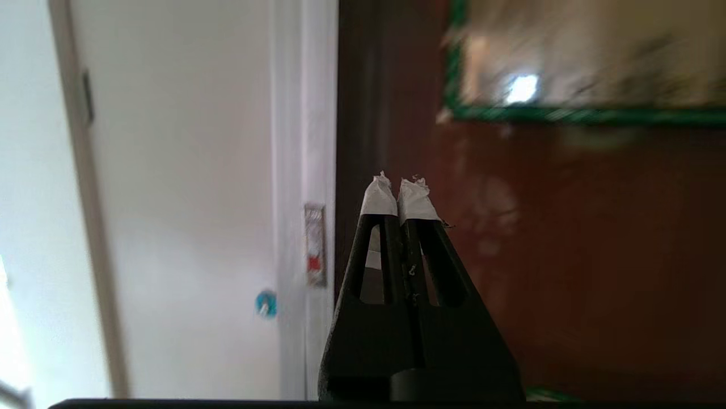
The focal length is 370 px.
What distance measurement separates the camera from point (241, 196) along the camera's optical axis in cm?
71.9

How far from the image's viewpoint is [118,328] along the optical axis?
989mm

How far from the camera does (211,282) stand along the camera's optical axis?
0.801 meters

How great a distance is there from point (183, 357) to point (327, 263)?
70.7 centimetres

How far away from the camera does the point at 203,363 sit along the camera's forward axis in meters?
0.861

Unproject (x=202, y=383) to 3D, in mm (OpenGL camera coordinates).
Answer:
(-388, -416, -877)

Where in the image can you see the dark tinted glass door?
[568, 238]

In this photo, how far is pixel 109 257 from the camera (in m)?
0.948

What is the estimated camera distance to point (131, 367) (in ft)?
3.302

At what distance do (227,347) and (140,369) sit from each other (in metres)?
0.373

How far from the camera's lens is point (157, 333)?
0.915 meters

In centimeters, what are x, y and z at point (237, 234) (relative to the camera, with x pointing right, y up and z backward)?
(-25.6, -5.2, -74.3)

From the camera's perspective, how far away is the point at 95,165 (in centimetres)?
90.0

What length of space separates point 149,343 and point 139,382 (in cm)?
15.7
